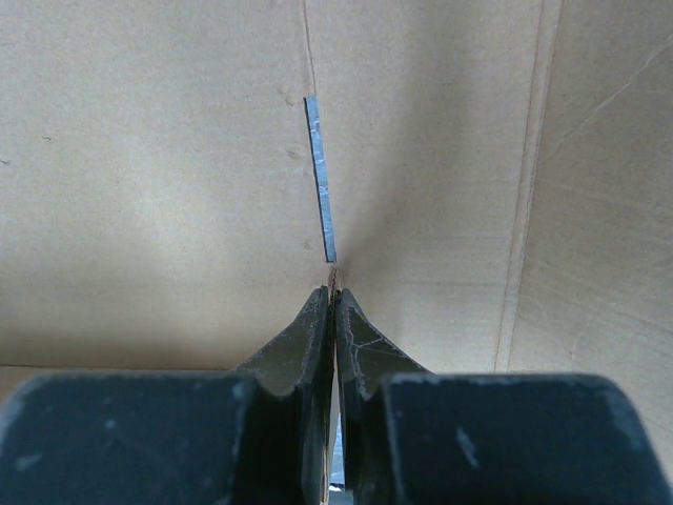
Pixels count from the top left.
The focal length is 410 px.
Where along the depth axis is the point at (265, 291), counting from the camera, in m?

The z-distance from the camera to the point at (265, 291) is 0.166 metres.

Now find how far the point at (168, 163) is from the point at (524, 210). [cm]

Measured point to point, the point at (524, 210) and the point at (168, 163) are 11.8 centimetres apart.

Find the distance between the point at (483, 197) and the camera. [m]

The point at (483, 197) lies at roughly 0.129 metres from the camera.

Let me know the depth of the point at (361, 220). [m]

From where the picture was taken, the point at (361, 220) is about 0.141 metres away.

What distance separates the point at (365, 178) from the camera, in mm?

The point at (365, 178) has a depth from the camera of 132 millimetres.

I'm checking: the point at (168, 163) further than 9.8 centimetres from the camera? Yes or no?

Yes

